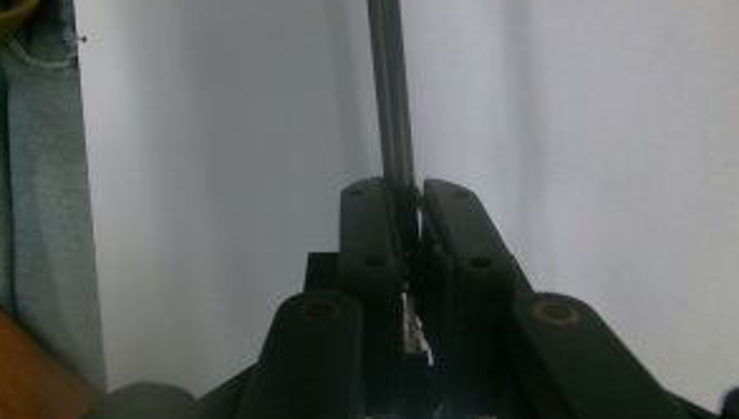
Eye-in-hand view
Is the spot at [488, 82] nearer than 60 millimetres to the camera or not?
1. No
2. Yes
1

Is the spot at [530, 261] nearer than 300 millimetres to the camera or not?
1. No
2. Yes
2

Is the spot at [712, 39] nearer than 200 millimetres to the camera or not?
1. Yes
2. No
1

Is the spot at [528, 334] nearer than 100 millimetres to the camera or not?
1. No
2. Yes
2

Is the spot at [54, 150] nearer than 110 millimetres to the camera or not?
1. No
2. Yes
1

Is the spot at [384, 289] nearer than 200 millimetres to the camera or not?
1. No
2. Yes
2

